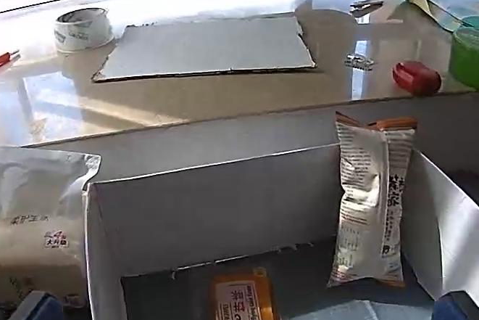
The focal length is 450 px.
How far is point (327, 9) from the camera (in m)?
0.744
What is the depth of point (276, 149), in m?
0.468
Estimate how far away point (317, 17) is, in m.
0.707
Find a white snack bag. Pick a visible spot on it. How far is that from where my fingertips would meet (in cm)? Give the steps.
Where the fingertips would meet: pixel (250, 281), depth ≈ 13.1 cm
White snack bag: pixel (375, 152), depth ≈ 37.1 cm
Forward = object depth - fingertip depth = 37.1 - 13.1 = 24.0 cm
Right of the fingertips ≈ 10.6 cm
Down from the fingertips ≈ -4.6 cm
Total distance = √(forward² + right² + down²) = √(24.0² + 10.6² + (-4.6)²) = 26.6 cm
